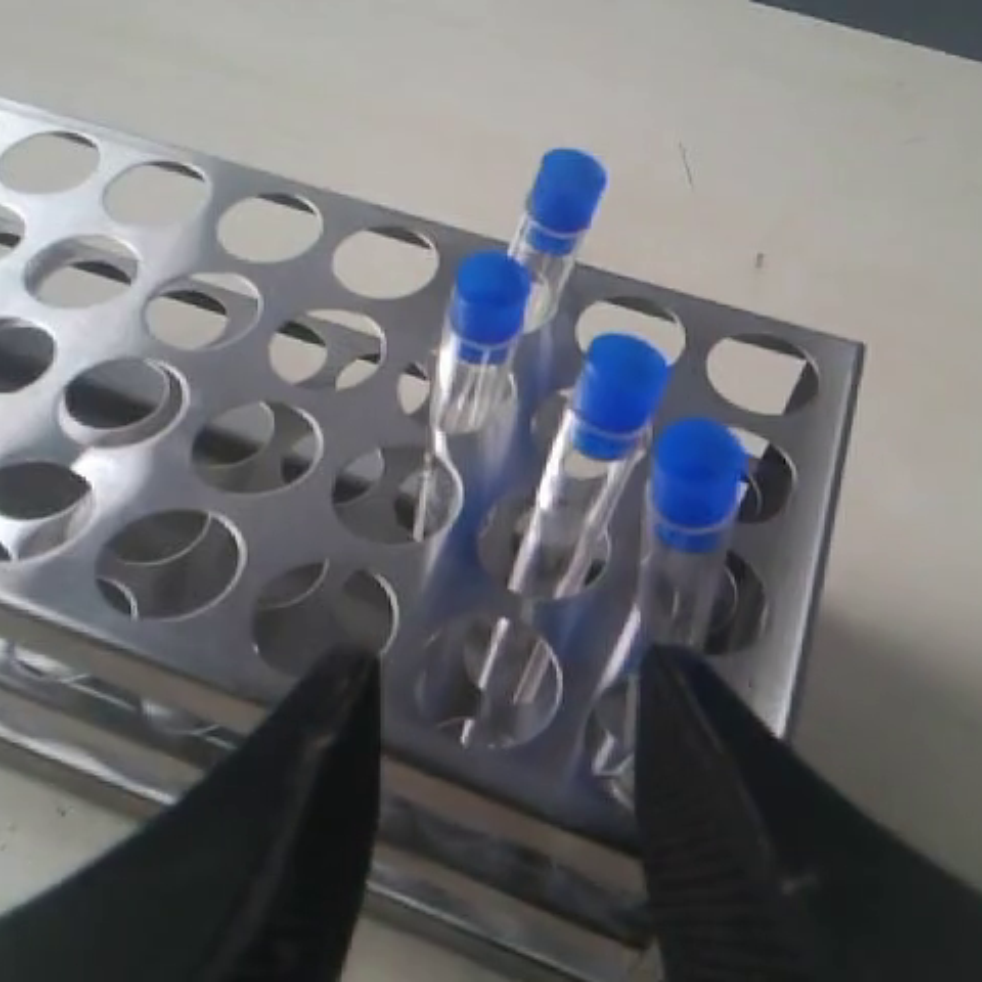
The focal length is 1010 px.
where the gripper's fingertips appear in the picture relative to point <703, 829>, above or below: above
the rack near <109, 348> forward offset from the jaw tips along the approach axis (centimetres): 7.2
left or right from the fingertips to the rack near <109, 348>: left
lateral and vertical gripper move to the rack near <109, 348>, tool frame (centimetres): 7.0 left; 2.6 up
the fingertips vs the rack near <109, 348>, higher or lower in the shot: lower
